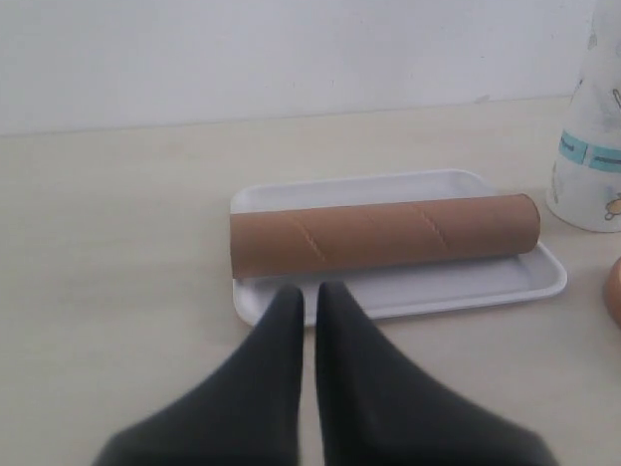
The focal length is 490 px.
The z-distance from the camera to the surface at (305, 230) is 14 inches.
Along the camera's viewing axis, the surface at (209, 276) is 16 inches out.
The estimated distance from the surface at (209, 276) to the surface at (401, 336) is 6 inches.
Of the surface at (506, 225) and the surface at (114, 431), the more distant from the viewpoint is the surface at (506, 225).
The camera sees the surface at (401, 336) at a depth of 14 inches.
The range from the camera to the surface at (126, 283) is 16 inches.
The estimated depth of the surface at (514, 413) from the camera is 12 inches.
